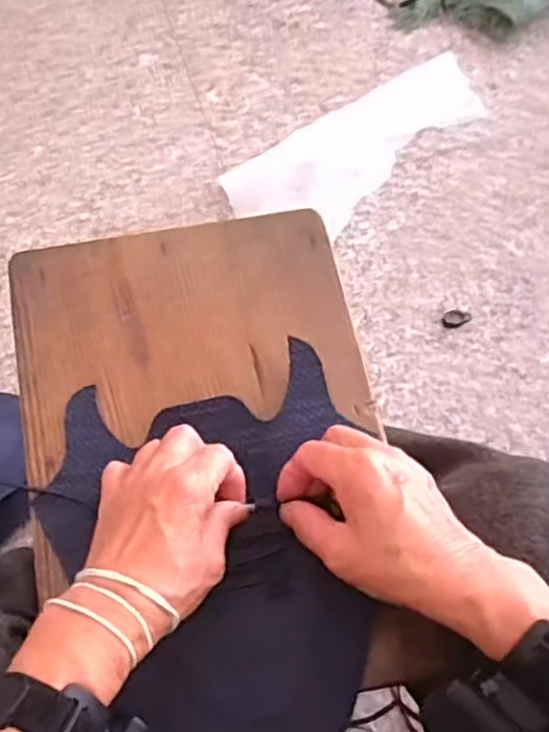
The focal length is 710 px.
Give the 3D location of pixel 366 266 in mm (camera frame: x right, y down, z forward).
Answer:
(123, -132, 1002)

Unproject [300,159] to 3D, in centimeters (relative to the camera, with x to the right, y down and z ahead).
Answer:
(3.4, -29.0, 105.9)

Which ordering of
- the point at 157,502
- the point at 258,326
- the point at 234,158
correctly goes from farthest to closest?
the point at 234,158, the point at 258,326, the point at 157,502

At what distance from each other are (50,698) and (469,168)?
98.4cm

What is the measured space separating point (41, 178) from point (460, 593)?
90.7cm

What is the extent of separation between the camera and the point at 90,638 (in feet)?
0.987

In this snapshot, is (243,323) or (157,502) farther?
(243,323)

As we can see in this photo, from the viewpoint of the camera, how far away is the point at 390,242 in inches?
40.20

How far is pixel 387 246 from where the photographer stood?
1.015m

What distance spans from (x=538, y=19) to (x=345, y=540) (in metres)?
1.123

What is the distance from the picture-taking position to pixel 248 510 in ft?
1.372

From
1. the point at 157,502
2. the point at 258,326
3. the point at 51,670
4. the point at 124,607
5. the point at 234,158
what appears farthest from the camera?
the point at 234,158

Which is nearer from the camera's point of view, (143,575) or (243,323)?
(143,575)

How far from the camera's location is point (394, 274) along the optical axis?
995 millimetres

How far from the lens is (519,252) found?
1.032m

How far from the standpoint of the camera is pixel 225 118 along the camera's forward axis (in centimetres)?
109.8

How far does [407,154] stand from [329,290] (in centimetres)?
66.0

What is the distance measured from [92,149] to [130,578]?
0.868 metres

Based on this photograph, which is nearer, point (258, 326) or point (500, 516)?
point (500, 516)

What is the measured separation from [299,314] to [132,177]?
64.4cm

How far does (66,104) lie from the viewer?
43.11 inches

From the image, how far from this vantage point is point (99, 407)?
45.4cm

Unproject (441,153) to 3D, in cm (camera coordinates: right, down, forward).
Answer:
(24.1, -30.5, 109.6)
